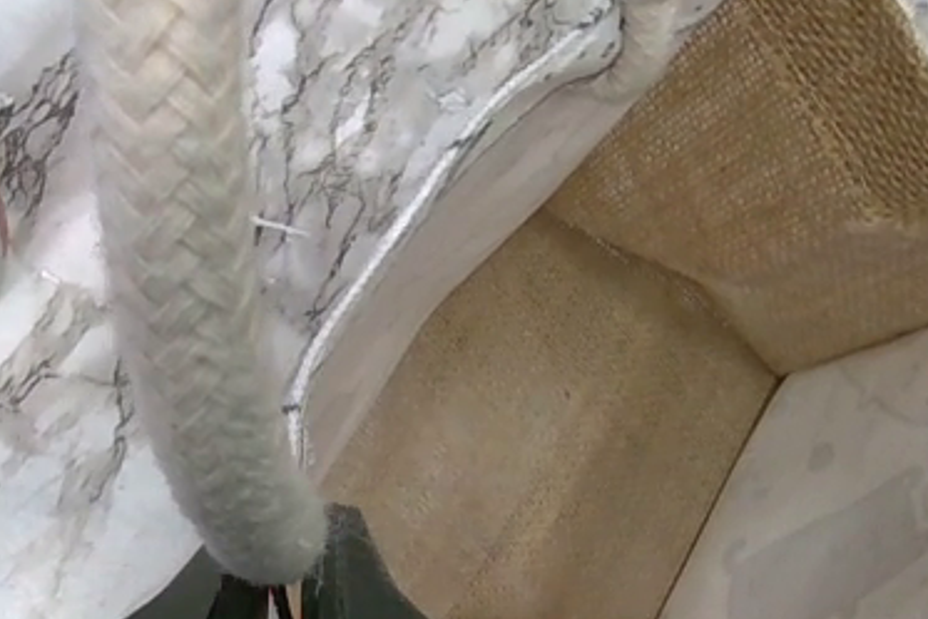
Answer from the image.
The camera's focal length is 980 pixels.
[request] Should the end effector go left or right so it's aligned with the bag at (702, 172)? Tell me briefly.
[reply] right
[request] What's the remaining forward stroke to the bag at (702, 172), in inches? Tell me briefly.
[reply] 4.9 inches along the approach axis.
